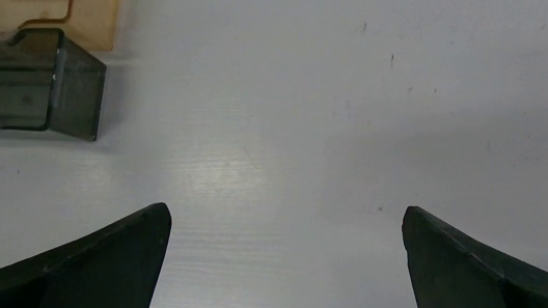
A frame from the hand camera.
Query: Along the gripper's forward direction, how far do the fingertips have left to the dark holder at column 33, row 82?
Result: 209 mm
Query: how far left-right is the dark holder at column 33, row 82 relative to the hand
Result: 238 mm to the left
